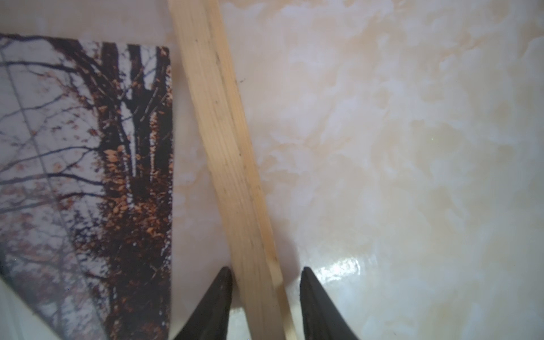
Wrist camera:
viewer distance to point x=378, y=282	0.107 metres
d(point x=170, y=323, point x=426, y=99)	0.176 metres
Distance (point x=111, y=270, point x=84, y=254)	0.014 metres
